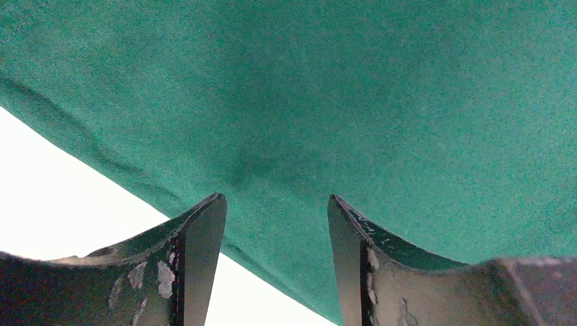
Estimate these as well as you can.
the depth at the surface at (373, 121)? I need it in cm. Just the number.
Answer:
16.4
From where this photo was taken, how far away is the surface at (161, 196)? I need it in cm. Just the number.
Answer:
16.5
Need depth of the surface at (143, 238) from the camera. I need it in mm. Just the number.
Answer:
87
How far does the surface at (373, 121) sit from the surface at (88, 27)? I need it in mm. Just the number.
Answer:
144
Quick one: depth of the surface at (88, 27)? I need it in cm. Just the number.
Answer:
12.5
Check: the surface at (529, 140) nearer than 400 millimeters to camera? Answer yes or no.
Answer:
yes
